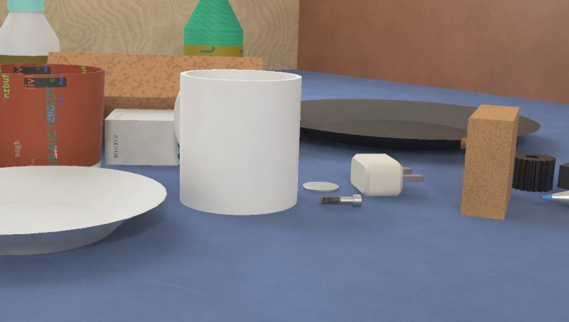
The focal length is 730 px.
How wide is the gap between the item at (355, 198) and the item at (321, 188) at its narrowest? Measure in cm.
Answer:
3.1 cm
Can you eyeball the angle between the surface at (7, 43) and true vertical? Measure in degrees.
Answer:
1°
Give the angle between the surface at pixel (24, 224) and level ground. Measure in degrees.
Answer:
0°
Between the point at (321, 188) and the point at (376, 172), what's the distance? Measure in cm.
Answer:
4.1 cm
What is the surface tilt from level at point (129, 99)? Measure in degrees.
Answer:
43°
